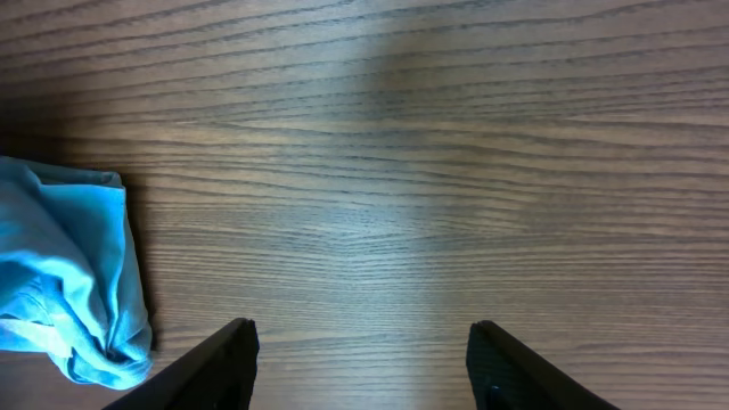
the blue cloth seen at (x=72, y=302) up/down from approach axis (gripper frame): Down: 0.074 m
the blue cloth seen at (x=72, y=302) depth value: 0.219 m
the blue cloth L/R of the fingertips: Left
